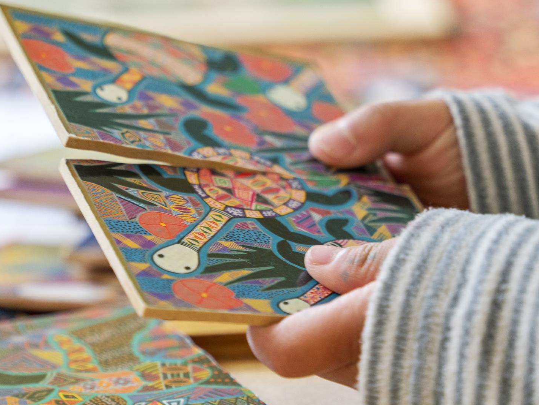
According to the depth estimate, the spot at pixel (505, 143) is 44.5 centimeters from the camera.
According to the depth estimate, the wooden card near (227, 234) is 35.1 centimeters from the camera.
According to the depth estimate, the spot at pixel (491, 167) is 44.2 centimeters from the camera.
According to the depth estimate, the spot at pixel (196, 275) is 32.7 centimeters from the camera.
